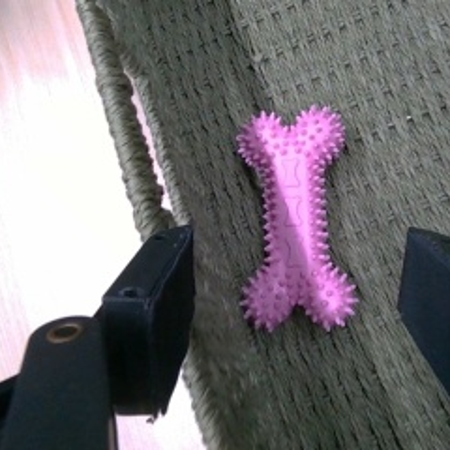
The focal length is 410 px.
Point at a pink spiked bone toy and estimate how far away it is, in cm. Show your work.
Pixel: (289, 152)
Opposite edges: (286, 126), (300, 304)
Apparent span = √((300 - 286)² + (304 - 126)²) = 179 px
True span ≈ 9.3 cm
Depth = focal length × true span / apparent span = 410 × 9.3 / 179 = 21.3 cm
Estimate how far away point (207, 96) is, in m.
0.259
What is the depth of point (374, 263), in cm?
22.5
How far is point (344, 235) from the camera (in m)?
0.231
